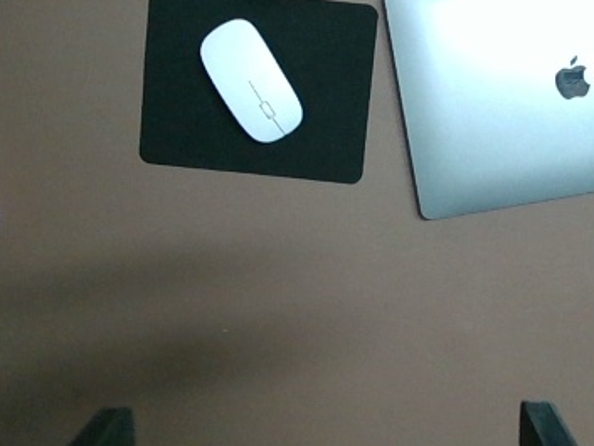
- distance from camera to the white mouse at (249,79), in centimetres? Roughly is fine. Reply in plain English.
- It's about 57 cm away.
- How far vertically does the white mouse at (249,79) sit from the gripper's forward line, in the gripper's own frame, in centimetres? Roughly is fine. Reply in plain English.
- Just 11 cm up.
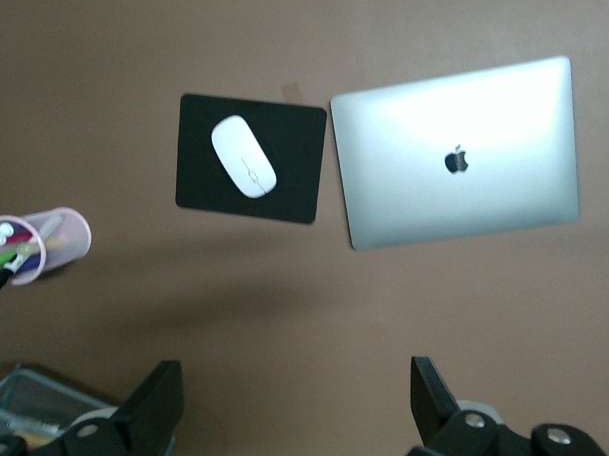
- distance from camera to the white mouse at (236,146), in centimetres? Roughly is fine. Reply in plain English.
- It's about 52 cm away.
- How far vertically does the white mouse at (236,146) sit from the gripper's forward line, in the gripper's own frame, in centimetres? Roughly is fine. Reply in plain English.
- Just 13 cm up.
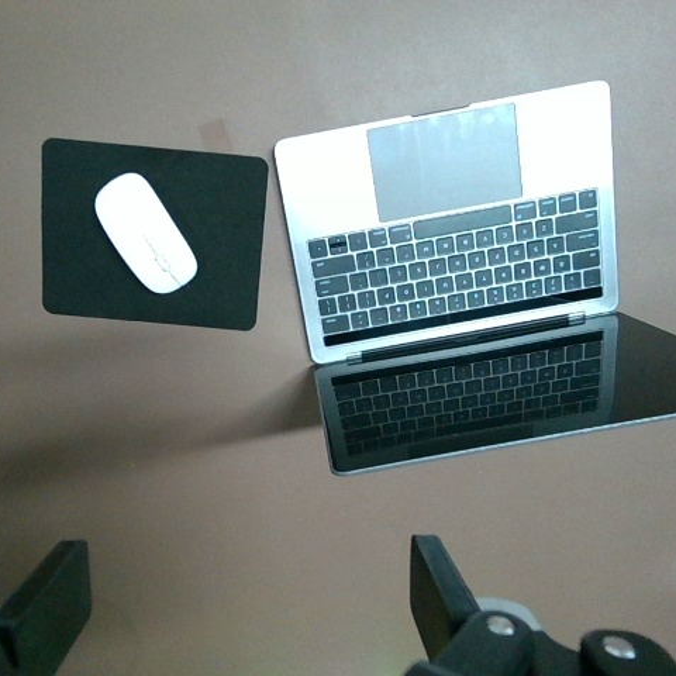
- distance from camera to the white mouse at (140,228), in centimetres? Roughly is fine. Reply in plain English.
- It's about 49 cm away.
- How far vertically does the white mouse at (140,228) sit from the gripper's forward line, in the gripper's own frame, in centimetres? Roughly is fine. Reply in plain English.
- Just 14 cm up.
